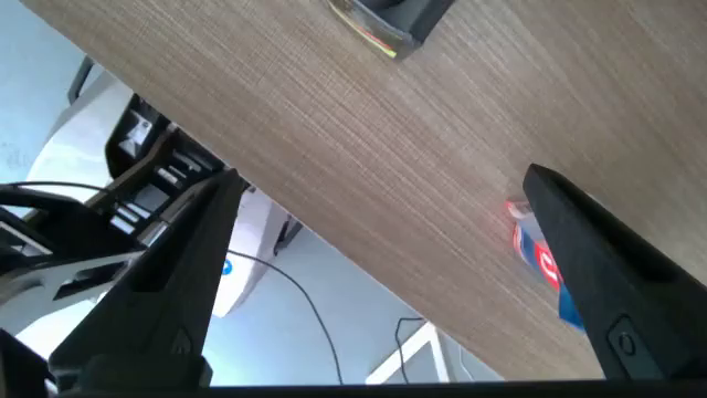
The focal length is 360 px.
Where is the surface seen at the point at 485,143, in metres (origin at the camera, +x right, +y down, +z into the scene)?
(0.096, -0.040, 0.263)

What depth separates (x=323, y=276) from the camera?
3.980 feet

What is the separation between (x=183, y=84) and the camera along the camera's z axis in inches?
10.14

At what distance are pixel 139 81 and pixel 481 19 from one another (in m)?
0.242

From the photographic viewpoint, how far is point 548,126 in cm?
25.8

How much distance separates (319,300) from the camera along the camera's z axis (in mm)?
1238

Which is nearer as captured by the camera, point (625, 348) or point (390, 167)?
point (625, 348)

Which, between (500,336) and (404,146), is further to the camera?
(500,336)

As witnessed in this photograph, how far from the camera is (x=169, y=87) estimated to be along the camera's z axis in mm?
259

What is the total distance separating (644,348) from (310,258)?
1.141m

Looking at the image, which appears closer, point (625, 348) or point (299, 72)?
point (625, 348)

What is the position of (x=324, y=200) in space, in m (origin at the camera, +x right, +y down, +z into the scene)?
(-0.023, 0.002, 0.279)

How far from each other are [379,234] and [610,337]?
20.4cm

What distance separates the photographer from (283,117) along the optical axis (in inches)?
10.34

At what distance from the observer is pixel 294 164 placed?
0.893 ft

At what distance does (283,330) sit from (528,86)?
1199 mm

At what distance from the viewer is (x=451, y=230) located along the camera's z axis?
28.5cm
